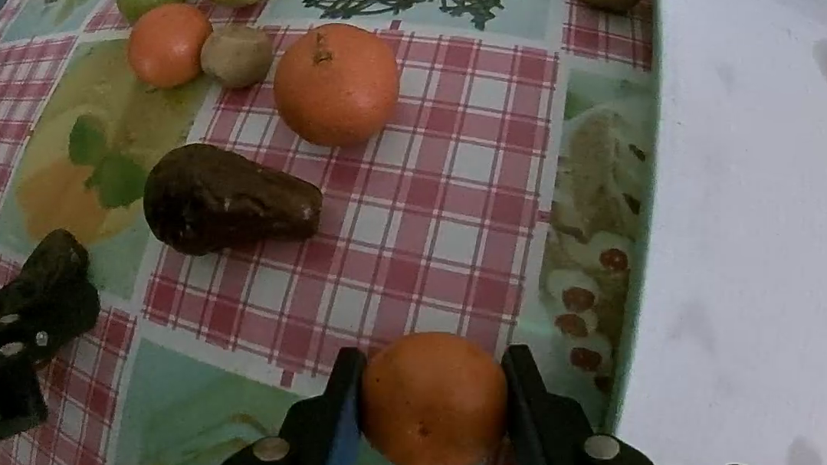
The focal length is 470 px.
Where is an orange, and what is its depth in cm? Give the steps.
Pixel: (433, 393)
Edges: (361, 403), (506, 403)
Apparent size = 506 - 361 = 145 px
Physical size ~ 3.3 cm
Distance = focal length * physical size / apparent size = 470 * 3.3 / 145 = 10.7 cm
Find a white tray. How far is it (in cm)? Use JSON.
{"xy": [778, 335], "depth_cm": 11.8}
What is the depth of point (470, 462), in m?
0.10
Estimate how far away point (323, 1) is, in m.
0.17
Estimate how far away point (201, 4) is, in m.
0.18
